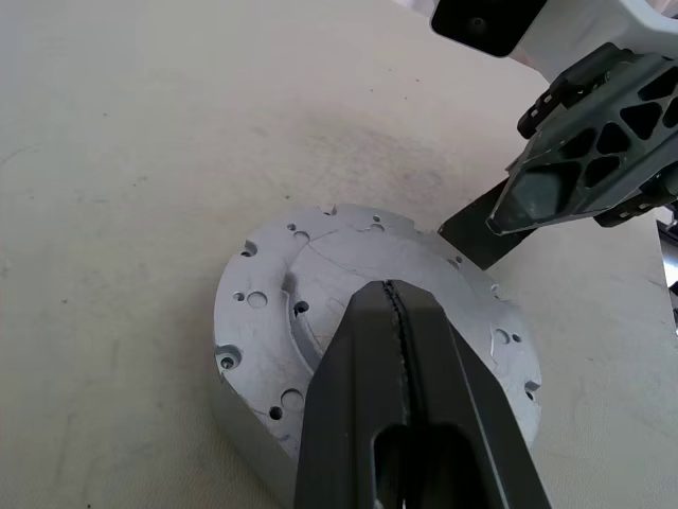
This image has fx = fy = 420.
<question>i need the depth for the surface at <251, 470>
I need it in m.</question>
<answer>0.107m</answer>
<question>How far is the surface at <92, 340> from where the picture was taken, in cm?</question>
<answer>12.0cm</answer>
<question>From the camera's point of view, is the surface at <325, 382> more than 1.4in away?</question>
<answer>Yes</answer>
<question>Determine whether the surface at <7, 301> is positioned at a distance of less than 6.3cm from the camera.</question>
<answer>No</answer>
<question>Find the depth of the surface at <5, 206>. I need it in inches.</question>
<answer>5.5in</answer>
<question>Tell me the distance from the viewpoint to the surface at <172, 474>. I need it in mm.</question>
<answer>105mm</answer>
